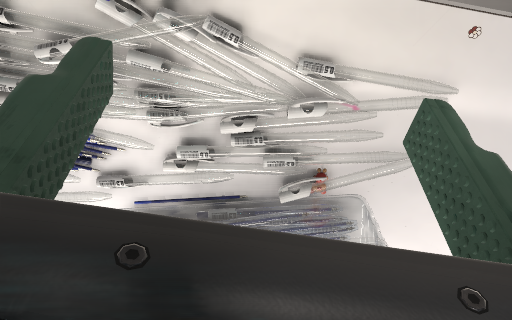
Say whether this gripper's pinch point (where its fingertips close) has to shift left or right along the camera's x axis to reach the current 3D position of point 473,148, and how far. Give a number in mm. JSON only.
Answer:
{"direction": "right", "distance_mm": 59}

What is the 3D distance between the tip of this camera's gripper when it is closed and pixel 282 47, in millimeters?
186

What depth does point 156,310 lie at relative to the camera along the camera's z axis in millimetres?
54

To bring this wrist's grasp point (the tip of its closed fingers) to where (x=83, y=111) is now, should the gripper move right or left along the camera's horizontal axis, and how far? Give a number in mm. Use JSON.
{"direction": "left", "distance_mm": 52}

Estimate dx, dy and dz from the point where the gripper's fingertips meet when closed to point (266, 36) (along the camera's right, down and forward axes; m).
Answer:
(0.003, -0.069, 0.170)

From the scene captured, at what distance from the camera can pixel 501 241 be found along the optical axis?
101 millimetres

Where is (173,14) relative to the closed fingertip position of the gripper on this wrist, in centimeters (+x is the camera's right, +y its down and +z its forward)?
(-6.1, -7.8, 14.8)

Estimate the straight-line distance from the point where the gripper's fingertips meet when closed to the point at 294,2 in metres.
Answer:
0.179

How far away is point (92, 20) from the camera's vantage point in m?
0.315

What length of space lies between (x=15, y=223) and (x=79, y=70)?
0.233 feet

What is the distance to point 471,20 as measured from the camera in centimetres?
31.2

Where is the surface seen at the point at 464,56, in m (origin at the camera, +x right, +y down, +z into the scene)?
(0.158, -0.079, 0.329)

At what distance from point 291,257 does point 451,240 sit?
0.075 metres

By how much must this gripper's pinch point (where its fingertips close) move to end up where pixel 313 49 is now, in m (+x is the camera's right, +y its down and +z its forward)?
(0.039, -0.061, 0.176)

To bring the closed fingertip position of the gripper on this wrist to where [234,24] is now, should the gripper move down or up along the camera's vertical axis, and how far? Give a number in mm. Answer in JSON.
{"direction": "up", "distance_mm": 76}

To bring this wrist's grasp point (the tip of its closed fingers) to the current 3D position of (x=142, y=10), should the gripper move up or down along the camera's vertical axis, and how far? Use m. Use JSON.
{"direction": "up", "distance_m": 0.083}

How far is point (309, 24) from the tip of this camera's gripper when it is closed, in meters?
0.184

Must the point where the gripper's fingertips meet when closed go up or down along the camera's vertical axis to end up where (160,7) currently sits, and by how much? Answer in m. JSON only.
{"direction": "up", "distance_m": 0.086}

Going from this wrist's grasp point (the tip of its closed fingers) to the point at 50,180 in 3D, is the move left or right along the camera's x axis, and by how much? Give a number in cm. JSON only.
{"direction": "left", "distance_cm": 5.3}

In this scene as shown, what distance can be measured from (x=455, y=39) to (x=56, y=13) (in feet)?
0.959
